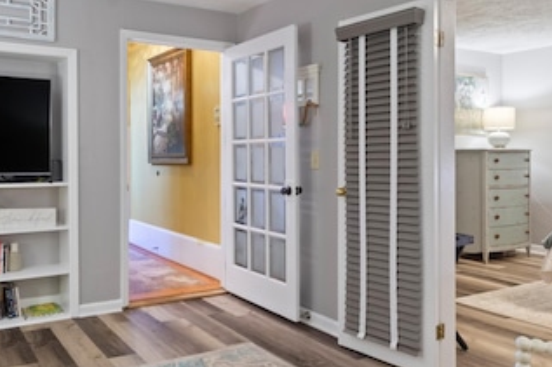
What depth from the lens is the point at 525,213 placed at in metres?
6.31

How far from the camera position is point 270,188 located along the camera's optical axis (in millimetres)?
3715

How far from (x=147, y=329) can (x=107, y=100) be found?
5.52ft

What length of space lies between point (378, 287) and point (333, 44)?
1.58m

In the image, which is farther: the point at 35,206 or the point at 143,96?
the point at 143,96

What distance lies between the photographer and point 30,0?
3.08 m

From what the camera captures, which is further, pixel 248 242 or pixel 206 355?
pixel 248 242

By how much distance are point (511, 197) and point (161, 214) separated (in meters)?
3.94

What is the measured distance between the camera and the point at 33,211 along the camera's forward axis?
3.22 meters

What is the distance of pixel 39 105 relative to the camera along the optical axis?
323 centimetres

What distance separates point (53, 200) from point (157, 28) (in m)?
1.58

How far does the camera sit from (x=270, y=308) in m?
3.76

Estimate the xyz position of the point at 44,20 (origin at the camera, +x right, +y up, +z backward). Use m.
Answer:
(-1.64, 1.16, -3.16)

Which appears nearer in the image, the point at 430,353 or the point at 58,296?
the point at 430,353

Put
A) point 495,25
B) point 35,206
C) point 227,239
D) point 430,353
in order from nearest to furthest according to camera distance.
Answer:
point 430,353 < point 35,206 < point 227,239 < point 495,25

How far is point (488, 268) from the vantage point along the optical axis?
5.63 meters

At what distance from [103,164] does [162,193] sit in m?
2.02

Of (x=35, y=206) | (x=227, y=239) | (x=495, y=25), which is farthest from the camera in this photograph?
(x=495, y=25)

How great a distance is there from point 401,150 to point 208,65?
2.47 meters

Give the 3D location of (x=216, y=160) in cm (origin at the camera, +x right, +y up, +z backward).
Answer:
(-60, 22, -468)

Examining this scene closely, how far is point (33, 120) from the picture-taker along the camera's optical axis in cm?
321

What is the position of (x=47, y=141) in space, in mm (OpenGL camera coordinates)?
(-1654, 300, -3275)

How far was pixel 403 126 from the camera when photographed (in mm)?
2887
